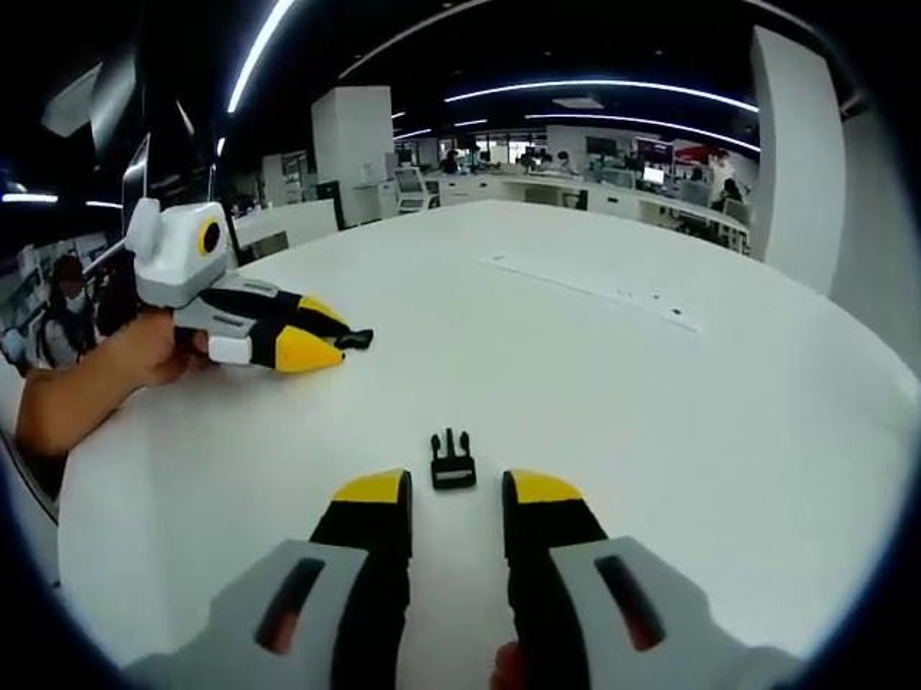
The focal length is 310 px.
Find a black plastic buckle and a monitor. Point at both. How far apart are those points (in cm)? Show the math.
Black plastic buckle: pixel (452, 470), depth ≈ 13.0 cm
Monitor: pixel (654, 176), depth ≈ 325.0 cm
Difference in the image plane ≈ 376.1 cm
Depth difference = 325.0 - 13.0 = 312.0 cm
Straight-line distance = sqrt(difference in the image plane^2 + depth difference^2) = sqrt(376.1^2 + 312.0^2) = 488.7 cm
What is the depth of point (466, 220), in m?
0.642
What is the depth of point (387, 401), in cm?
17.7
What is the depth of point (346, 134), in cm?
370.9
